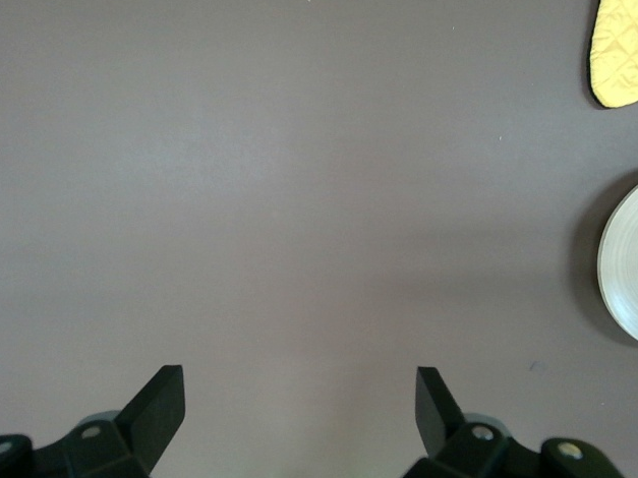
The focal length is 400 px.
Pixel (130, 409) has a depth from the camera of 4.6 in.
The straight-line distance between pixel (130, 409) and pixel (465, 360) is 25.0 in.
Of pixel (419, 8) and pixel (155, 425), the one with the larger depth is pixel (419, 8).
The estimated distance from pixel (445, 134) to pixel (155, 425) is 23.0 in.
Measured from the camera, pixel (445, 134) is 23.9 in away.
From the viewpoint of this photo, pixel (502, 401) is 26.0 in away.
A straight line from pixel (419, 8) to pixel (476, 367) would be 22.7 in long.
